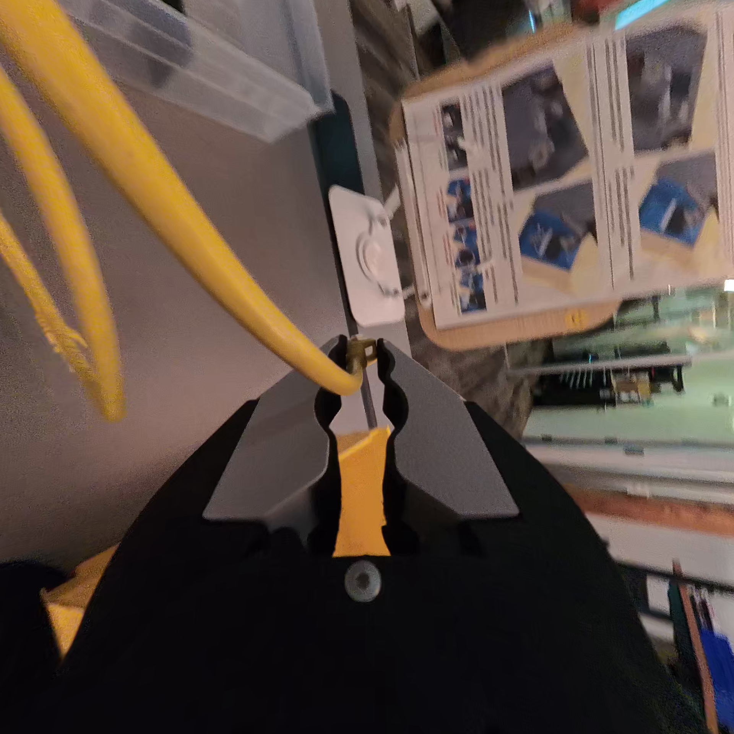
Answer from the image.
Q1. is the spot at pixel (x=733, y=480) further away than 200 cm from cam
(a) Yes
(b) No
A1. a

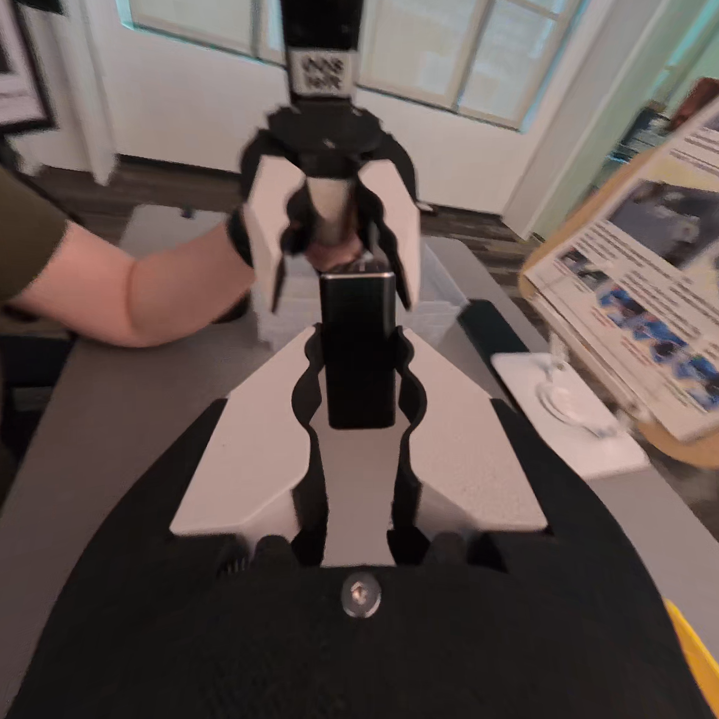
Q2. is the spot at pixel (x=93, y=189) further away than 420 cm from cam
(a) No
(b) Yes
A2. a

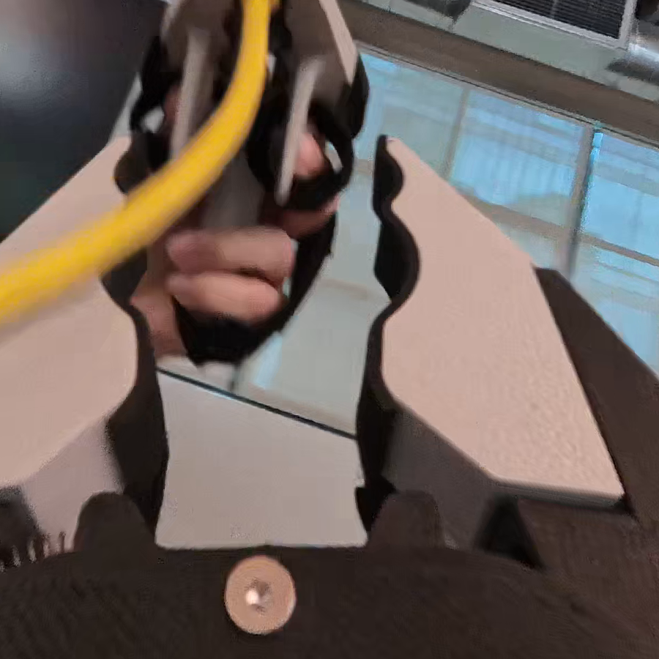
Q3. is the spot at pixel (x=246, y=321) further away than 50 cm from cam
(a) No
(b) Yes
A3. a

